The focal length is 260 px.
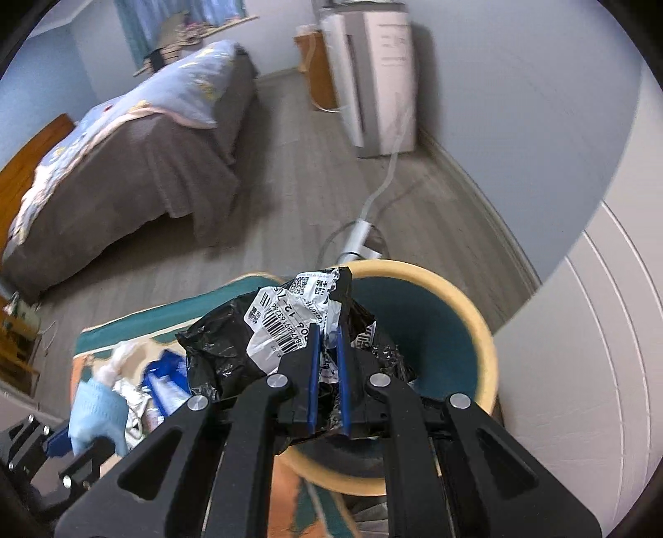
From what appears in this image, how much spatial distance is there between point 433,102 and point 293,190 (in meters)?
0.595

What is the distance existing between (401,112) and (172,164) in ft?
2.498

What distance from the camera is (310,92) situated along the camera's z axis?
3.928ft

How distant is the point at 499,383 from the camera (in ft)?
1.243

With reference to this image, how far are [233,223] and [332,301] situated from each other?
0.783 metres

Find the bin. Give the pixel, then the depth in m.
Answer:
(476, 327), 0.237 m

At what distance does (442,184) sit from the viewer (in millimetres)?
754

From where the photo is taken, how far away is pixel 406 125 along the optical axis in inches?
31.09

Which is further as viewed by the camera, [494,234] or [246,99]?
[246,99]

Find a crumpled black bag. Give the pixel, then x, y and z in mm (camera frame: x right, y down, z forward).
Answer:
(232, 352), at (-59, 50, 145)

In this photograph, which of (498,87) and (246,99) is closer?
(498,87)

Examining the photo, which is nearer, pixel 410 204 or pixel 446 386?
pixel 446 386

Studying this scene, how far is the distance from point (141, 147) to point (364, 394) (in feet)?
2.552

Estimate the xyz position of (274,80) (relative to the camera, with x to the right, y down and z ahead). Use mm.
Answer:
(-590, -2095, 2178)

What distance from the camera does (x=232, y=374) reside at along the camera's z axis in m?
0.137

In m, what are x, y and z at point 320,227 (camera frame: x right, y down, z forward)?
(-0.021, -0.127, 0.730)

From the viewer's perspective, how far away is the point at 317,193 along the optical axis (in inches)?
32.37

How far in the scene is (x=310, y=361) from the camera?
91 millimetres

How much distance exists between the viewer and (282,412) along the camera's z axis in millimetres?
68
